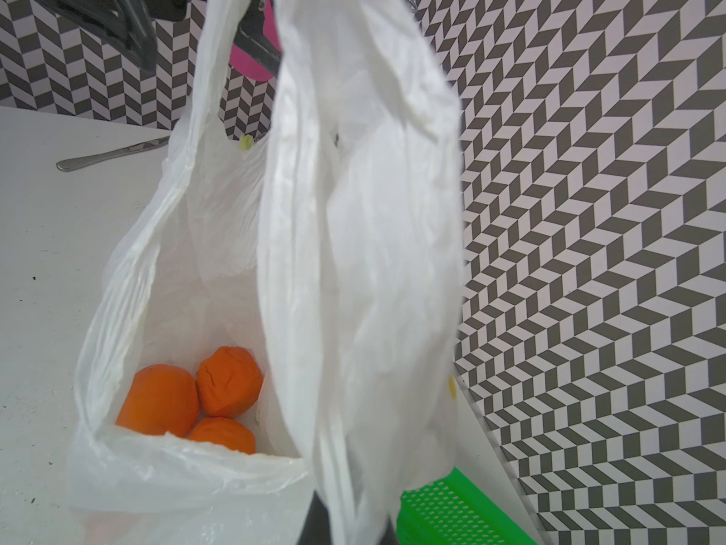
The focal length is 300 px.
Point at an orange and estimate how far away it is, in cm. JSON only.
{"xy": [228, 375], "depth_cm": 31.9}
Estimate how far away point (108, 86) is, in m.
0.510
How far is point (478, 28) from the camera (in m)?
0.484
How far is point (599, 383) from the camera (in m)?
0.380
